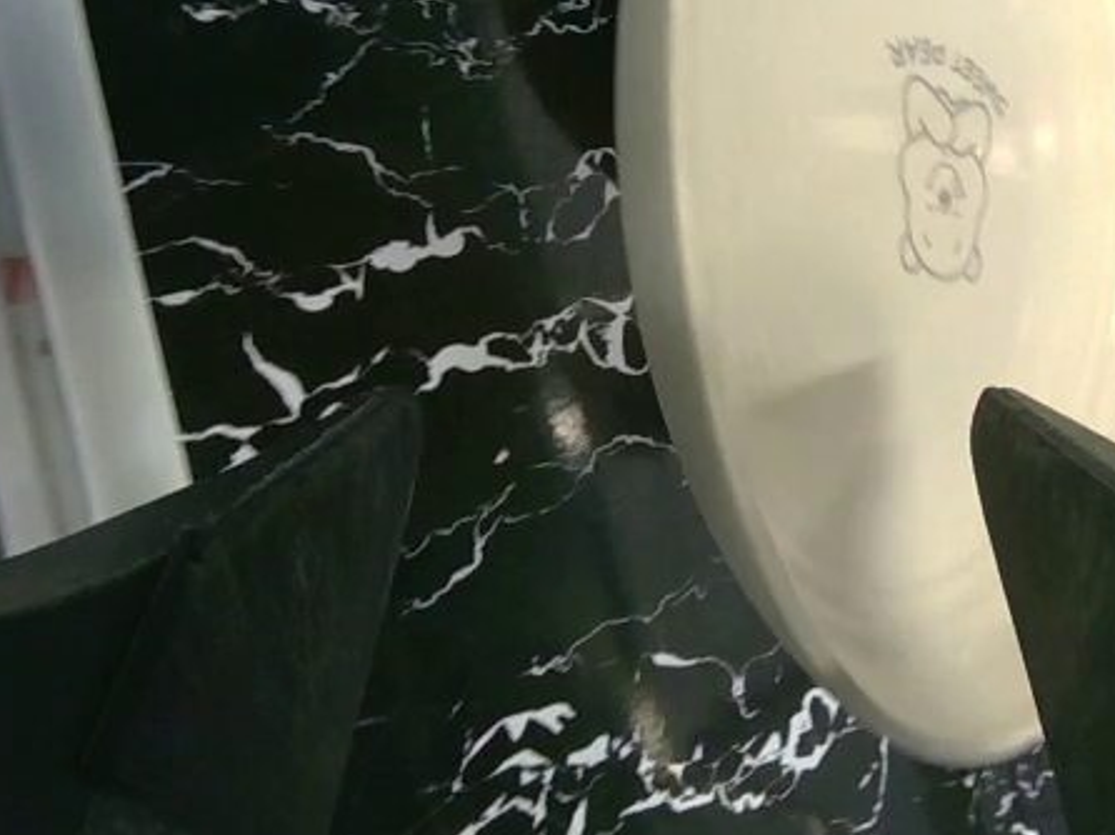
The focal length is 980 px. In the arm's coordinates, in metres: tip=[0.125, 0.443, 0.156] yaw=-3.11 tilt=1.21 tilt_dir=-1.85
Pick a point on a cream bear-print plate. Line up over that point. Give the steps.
Cream bear-print plate: pixel (923, 88)
Spot straight below the gripper: (690, 413)
Offset right in the image ~ 0.036 m
Offset up in the image ~ 0.056 m
Image right, in the arm's axes = (cos(yaw), sin(yaw)) = (cos(-3.11), sin(-3.11)) = (-1.000, -0.032)
Image up, in the arm's axes = (-sin(yaw), cos(yaw)) = (0.032, -1.000)
Move = offset right * image right + offset up * image up = 0.036 * (-1.000, -0.032) + 0.056 * (0.032, -1.000) = (-0.034, -0.057) m
Goal = tip + move = (0.125, 0.443) + (-0.034, -0.057) = (0.091, 0.386) m
Distance to move = sqrt((-0.034)**2 + (-0.057)**2) = 0.066 m
Already lined up (within 0.02 m)? 0.066 >= 0.02, so no
